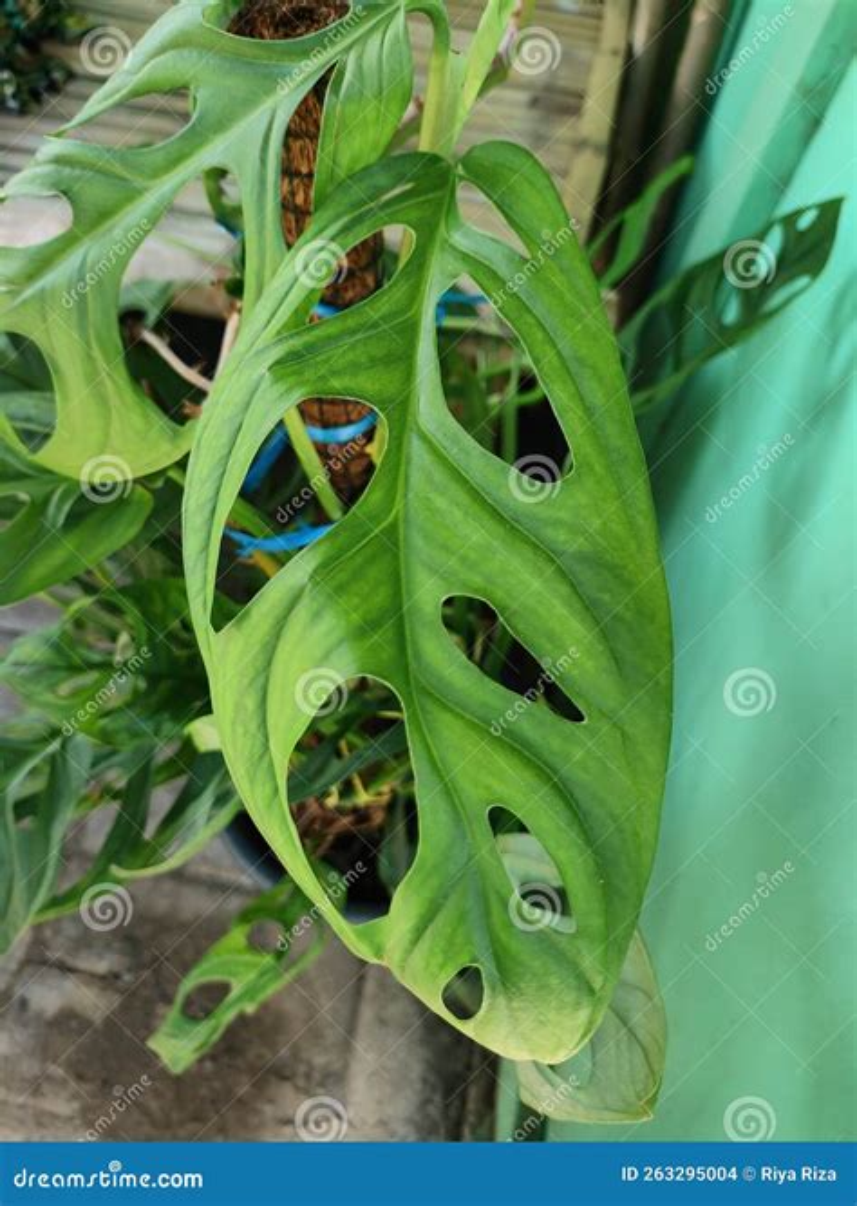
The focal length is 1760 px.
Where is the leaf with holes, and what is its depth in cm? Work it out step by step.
Position in the image: (438, 555)
Opposite edges: (395, 158), (517, 1055)
Apparent size = sqrt((517 - 395)^2 + (1055 - 158)^2) = 905 px
Real size ≈ 30.0 cm
Distance from the camera = focal length * real size / apparent size = 1760 * 30.0 / 905 = 58.3 cm
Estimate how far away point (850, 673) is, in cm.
70.0
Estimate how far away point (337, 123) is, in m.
0.634
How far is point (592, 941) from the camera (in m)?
0.583
